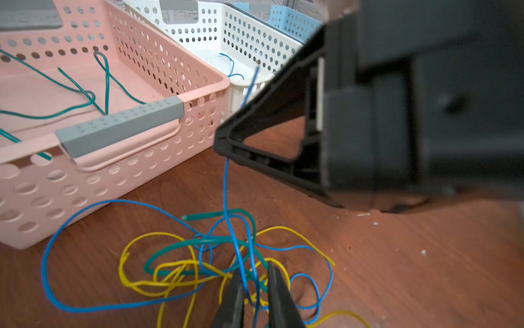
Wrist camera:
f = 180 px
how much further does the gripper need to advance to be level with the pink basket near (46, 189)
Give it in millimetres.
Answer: 39mm.
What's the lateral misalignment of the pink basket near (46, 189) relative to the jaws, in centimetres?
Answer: Left 13.9cm.
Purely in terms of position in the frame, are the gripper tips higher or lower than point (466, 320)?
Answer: Higher.
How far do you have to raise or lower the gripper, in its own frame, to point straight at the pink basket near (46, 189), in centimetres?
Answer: Up 2.2cm.
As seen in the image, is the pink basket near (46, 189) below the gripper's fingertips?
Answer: No.
